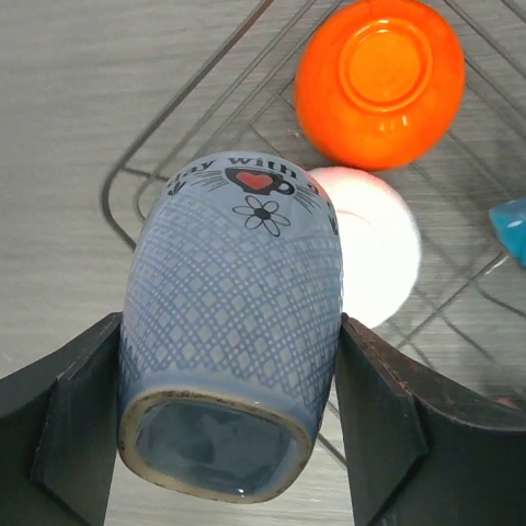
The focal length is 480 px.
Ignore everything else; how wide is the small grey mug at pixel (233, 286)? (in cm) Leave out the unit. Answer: 5.6
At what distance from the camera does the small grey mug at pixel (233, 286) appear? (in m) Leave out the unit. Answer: 0.111
